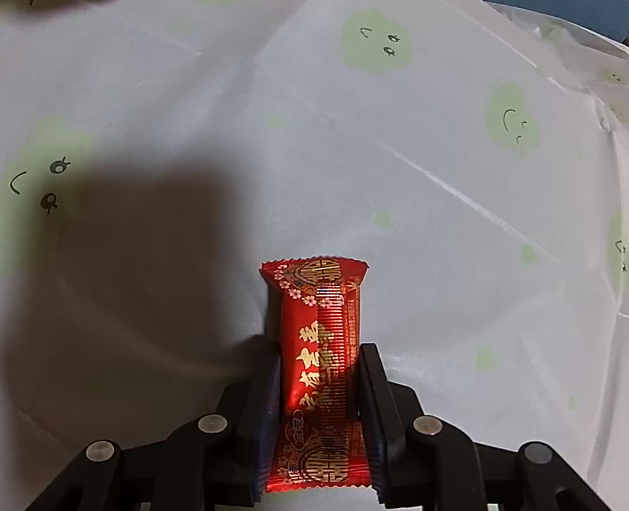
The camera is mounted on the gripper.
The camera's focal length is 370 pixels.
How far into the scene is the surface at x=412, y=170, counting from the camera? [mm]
165 mm
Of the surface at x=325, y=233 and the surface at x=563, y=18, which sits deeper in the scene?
the surface at x=563, y=18
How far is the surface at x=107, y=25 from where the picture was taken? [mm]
143 mm
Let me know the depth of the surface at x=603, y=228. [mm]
200 mm
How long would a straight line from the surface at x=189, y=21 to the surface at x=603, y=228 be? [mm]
287 mm
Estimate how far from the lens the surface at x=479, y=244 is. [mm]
163 mm
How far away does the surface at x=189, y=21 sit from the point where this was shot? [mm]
157 mm
